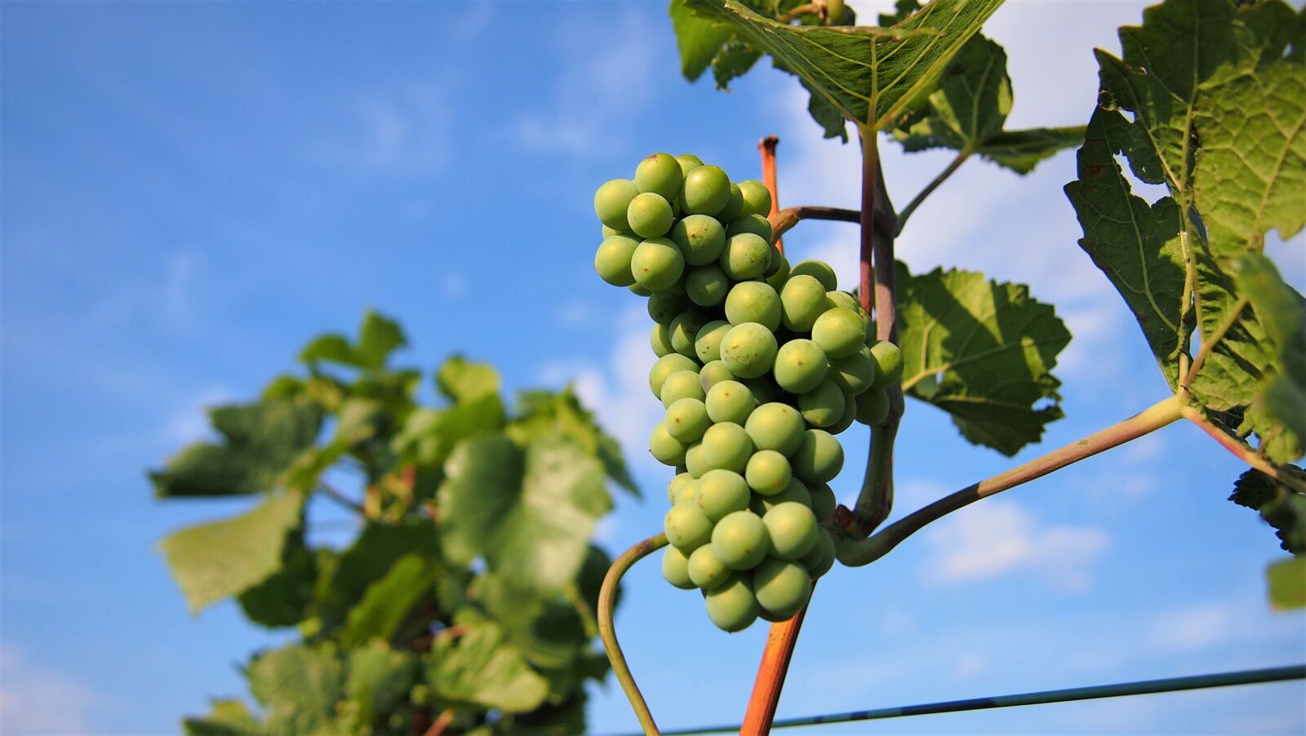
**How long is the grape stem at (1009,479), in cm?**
9.5cm.

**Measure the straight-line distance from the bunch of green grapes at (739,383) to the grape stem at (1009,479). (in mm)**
74mm.

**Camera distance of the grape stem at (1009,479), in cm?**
29.4cm.

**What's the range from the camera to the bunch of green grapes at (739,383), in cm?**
28.1cm.

